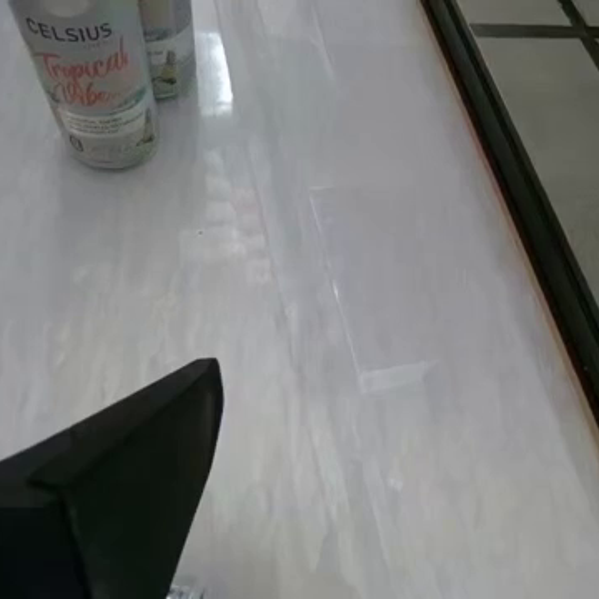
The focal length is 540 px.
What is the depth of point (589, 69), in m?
1.95
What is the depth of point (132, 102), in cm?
29.9
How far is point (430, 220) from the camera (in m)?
0.36
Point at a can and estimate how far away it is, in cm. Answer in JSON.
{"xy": [84, 35], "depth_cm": 25.1}
